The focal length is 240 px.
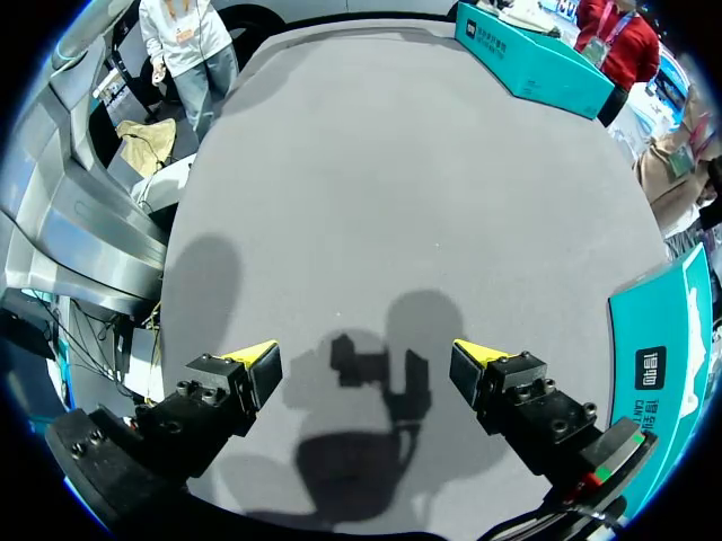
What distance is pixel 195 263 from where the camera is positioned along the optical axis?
0.820 ft

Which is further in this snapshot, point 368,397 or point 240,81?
point 240,81

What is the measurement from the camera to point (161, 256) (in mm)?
478

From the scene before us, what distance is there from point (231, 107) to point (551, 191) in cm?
59.3

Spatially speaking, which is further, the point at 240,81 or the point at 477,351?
the point at 240,81

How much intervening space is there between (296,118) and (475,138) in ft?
0.906

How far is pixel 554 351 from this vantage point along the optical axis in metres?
0.188

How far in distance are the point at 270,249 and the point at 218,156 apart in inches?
8.69

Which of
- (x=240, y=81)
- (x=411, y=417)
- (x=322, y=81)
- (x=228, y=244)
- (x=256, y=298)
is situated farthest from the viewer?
(x=240, y=81)

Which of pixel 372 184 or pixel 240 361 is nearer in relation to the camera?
pixel 240 361

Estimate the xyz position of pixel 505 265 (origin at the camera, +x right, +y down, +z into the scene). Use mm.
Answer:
(149, 6, 226)

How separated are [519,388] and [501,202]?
24.7 cm

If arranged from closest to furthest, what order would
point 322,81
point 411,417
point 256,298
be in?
point 411,417 → point 256,298 → point 322,81

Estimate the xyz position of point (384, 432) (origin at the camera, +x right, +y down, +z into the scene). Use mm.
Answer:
(16, 160, 180)

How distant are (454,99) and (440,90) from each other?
0.034 meters

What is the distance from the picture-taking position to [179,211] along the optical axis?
0.281 meters

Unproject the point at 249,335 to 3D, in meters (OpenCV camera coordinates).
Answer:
(-0.121, 0.078, 0.218)

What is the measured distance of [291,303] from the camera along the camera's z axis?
0.227 meters

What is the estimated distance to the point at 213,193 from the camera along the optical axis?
0.285 meters

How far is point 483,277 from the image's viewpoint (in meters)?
0.223

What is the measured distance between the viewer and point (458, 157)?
0.276 m

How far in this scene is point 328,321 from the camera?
220mm

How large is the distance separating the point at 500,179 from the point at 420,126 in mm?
135
